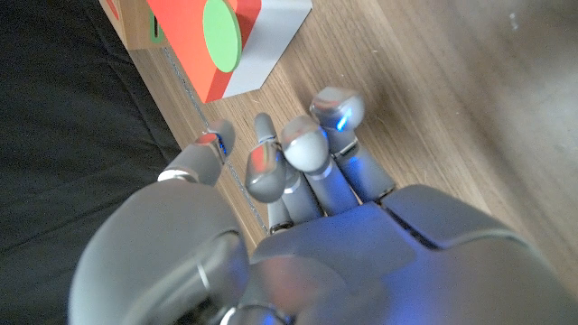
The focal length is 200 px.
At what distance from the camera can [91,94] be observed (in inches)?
22.79

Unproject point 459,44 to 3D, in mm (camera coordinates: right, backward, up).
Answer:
(108, -124, 70)

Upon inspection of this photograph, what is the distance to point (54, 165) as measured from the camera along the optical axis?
0.505 metres

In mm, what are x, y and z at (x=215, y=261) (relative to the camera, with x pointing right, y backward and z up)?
(-16, -47, -20)

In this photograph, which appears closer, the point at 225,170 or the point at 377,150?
the point at 377,150

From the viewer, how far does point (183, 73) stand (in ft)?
1.359

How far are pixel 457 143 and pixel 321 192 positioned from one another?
4.61 inches

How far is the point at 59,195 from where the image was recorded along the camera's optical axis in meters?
0.494

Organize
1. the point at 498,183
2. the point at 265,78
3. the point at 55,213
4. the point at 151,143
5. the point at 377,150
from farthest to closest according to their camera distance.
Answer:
the point at 151,143 > the point at 55,213 > the point at 265,78 > the point at 377,150 > the point at 498,183

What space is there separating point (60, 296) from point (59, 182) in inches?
9.63

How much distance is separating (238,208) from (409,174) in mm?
394

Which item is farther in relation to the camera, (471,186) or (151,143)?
(151,143)

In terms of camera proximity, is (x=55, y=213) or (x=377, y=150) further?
(x=55, y=213)

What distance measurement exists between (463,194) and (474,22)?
0.105 metres

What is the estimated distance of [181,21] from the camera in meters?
0.183

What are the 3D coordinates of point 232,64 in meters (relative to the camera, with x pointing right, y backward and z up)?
(-0.039, -0.152, 0.072)

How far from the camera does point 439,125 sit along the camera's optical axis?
14.6cm

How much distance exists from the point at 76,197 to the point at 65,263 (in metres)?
0.143

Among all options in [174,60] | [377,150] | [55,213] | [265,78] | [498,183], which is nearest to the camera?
[498,183]

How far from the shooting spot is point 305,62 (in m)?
0.203

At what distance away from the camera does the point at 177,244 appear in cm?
4.7

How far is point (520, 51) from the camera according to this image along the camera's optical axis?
0.356 feet

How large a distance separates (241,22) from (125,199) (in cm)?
60.6
